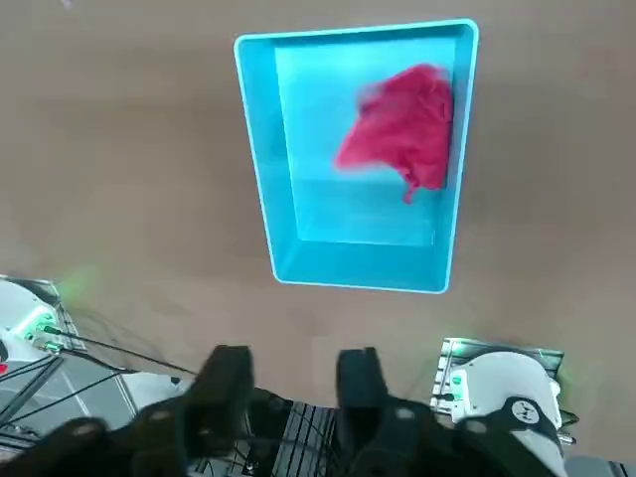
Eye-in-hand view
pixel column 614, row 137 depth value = 460 mm
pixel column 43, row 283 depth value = 856 mm
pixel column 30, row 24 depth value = 539 mm
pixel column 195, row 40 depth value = 503 mm
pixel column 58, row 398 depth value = 2758 mm
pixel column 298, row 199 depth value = 600 mm
